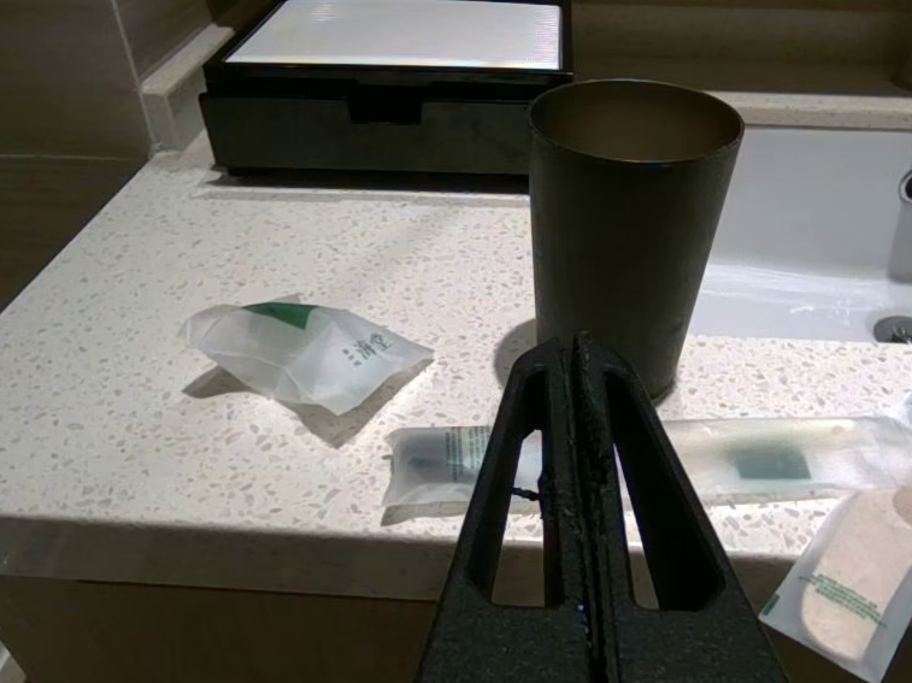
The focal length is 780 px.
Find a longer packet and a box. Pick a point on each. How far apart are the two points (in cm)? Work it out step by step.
Longer packet: at (890, 517), depth ≈ 27.3 cm
Box: at (390, 82), depth ≈ 44.4 cm
Gap in the image plane ≈ 30.2 cm
Depth gap = 44.4 − 27.3 = 17.1 cm
Total distance = √(gap in the image plane² + depth gap²) = √(30.2² + 17.1²) = 34.7 cm
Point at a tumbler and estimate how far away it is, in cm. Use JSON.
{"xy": [631, 227], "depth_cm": 26.5}
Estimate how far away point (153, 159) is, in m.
0.51
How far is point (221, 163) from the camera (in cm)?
46.9
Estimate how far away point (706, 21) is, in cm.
64.1
